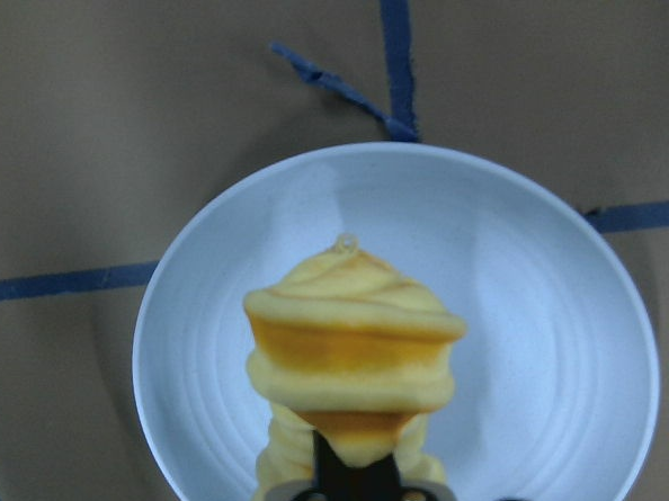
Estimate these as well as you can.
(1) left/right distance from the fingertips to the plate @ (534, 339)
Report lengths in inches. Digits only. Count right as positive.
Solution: 3.1
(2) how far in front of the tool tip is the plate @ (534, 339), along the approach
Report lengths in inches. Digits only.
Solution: 2.2
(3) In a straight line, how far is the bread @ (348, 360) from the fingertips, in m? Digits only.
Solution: 0.052
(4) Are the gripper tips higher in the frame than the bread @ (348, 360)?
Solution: no
